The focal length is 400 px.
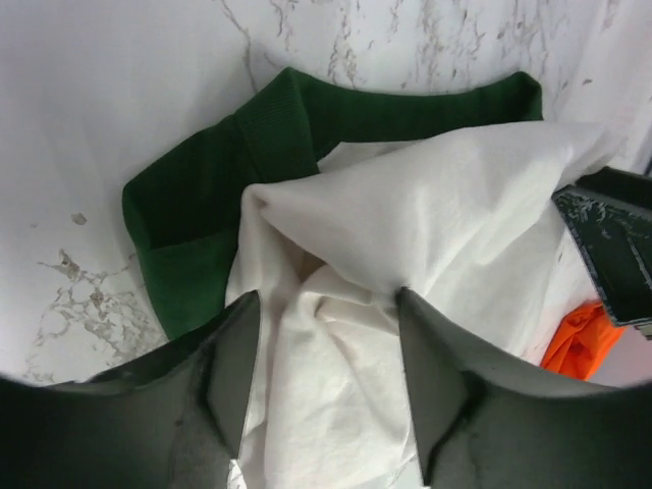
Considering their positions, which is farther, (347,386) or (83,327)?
(347,386)

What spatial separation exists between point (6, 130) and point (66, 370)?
3.88 inches

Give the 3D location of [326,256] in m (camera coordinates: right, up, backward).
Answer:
(-0.002, -0.004, -0.148)

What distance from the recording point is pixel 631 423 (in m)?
0.037

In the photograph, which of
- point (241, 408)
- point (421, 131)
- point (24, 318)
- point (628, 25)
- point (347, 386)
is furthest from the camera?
point (628, 25)

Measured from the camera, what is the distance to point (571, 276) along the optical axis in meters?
0.469

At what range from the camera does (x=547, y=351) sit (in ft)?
1.790

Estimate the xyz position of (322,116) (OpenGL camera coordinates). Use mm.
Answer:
(-4, 57, -175)

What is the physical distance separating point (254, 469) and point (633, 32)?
0.400m

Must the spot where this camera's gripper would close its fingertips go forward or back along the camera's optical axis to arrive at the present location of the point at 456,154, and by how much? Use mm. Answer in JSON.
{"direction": "forward", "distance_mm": 24}

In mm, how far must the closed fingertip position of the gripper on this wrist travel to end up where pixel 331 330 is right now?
31

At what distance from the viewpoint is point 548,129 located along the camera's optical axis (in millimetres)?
208

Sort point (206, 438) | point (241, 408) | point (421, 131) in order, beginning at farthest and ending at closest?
point (421, 131) > point (241, 408) > point (206, 438)

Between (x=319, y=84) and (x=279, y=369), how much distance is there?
12.0 cm

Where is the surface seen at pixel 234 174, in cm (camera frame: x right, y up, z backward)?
(-3.9, 2.9, -16.0)

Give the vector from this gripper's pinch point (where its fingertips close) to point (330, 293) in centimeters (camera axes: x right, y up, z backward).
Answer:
(0.1, 0.0, -0.5)

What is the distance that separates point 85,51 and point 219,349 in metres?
0.103

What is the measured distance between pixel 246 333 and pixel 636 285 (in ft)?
0.697

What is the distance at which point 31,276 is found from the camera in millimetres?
142

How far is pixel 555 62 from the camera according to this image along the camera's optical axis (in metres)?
0.263

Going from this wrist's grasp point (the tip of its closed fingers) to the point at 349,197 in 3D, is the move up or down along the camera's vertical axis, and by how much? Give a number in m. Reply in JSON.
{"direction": "up", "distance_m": 0.036}

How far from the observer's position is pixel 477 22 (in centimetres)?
20.8

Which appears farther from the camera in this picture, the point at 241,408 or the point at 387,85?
the point at 387,85

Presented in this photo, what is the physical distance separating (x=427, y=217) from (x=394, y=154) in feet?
0.098

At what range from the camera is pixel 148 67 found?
0.439ft

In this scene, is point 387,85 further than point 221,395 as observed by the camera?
Yes

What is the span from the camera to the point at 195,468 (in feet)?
0.254
